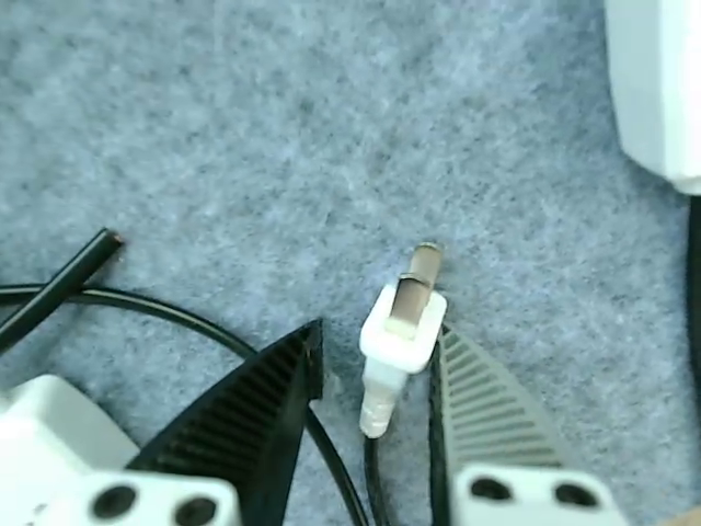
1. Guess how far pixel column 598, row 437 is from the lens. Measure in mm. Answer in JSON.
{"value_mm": 137}
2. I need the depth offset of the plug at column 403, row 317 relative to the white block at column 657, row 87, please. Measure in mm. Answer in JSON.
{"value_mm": 27}
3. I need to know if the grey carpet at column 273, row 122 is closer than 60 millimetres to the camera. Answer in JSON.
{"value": false}
